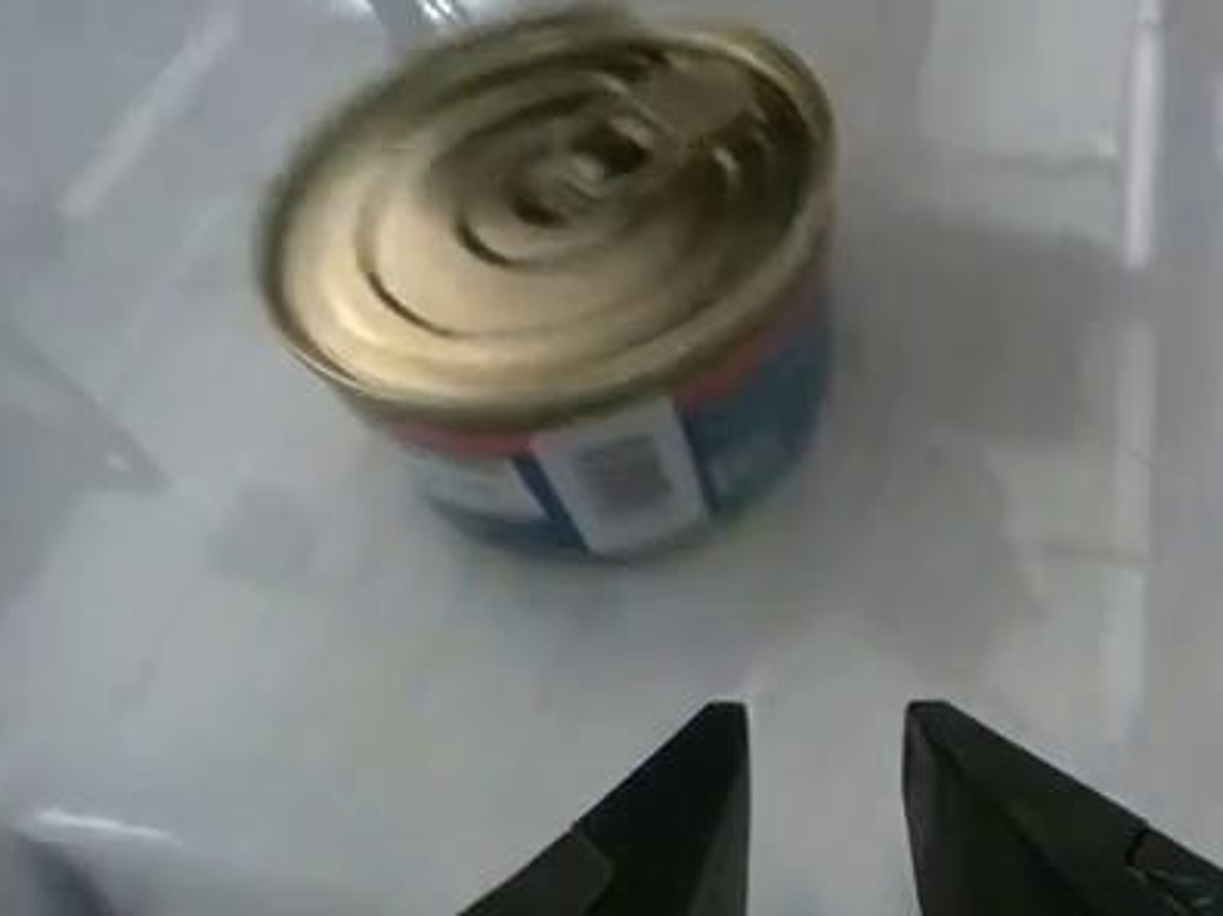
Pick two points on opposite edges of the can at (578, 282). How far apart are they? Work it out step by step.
Real size ≈ 8.3 cm
Edge pixels: (258, 277), (827, 286)
Size in the image = sqrt((827 - 258)^2 + (286 - 277)^2) = 569 px
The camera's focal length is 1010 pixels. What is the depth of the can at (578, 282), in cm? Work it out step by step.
Depth = focal length * real size / size in the image = 1010 * 8.3 / 569 = 14.7 cm
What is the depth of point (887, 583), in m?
0.152
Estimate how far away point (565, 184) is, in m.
0.149
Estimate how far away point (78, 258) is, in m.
0.222
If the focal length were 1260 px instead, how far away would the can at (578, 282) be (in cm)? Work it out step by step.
Depth = focal length * real size / size in the image = 1260 * 8.3 / 569 = 18.4 cm
